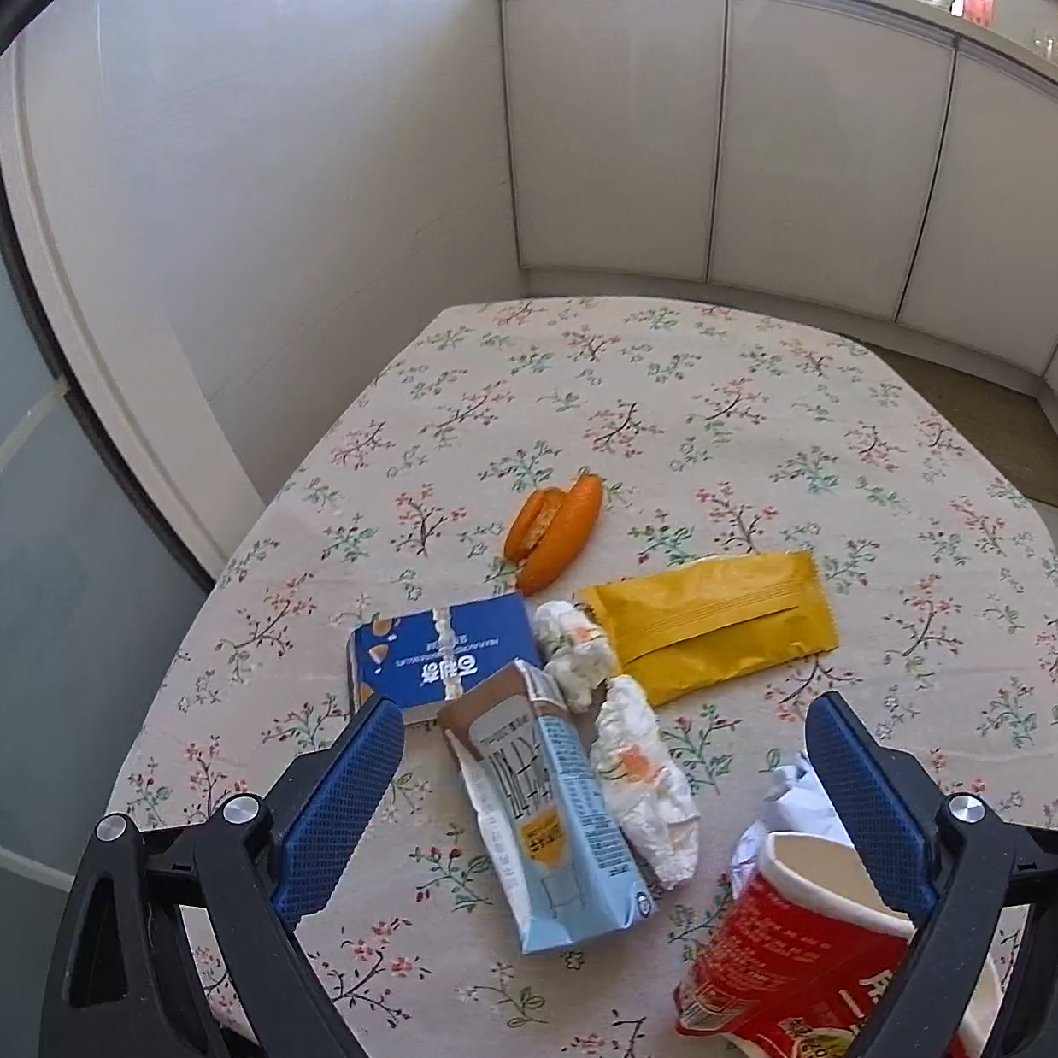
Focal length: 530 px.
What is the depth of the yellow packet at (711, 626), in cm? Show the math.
Real span ≈ 6.5 cm
Endpoints: (692, 563), (728, 678)
Span in the image = sqrt((728 - 692)^2 + (678 - 563)^2) = 121 px
Distance from the camera = focal length * real span / span in the image = 530 * 6.5 / 121 = 28.5 cm
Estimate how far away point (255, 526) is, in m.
0.324
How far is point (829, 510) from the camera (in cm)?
33.1
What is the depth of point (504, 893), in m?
0.197
